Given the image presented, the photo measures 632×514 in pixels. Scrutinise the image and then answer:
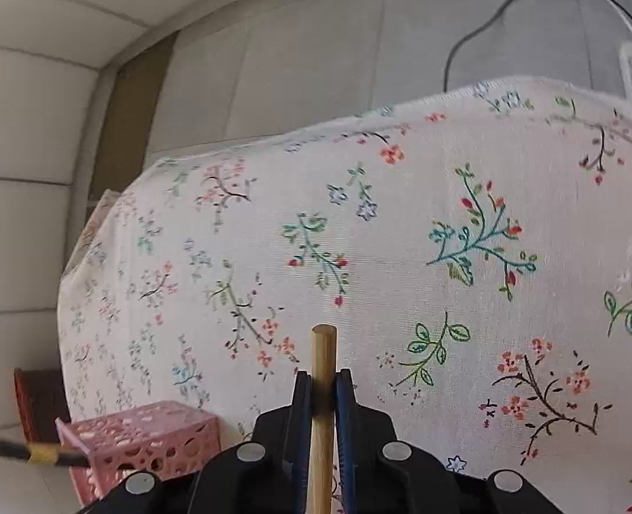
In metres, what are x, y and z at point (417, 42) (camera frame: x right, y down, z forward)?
(0.141, -0.310, 0.430)

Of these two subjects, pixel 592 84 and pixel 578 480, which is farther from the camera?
pixel 592 84

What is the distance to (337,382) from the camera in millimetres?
113

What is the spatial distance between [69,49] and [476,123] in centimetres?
116.7

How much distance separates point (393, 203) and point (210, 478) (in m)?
0.136

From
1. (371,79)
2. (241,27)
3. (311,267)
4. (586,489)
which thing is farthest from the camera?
(241,27)

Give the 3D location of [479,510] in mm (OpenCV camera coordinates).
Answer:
(37, 55, 58)

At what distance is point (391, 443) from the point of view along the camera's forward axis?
0.252 ft

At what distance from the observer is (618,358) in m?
0.100

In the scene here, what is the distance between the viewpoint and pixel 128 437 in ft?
0.589

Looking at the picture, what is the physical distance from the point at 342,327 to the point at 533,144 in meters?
0.125

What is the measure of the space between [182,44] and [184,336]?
852 mm

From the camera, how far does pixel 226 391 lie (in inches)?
8.78

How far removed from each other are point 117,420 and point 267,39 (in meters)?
0.664

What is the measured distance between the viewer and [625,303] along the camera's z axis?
0.331ft

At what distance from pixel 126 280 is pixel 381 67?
1.416 ft

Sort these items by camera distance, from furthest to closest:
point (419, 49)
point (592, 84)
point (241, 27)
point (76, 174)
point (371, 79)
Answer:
point (76, 174)
point (241, 27)
point (371, 79)
point (419, 49)
point (592, 84)

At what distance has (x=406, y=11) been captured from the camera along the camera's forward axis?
43.9cm

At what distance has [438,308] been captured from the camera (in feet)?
0.487

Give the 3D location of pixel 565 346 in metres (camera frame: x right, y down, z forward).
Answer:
(0.101, 0.033, 0.115)

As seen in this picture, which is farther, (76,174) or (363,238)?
(76,174)

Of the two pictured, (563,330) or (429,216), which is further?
(429,216)

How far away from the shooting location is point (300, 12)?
1.823 feet
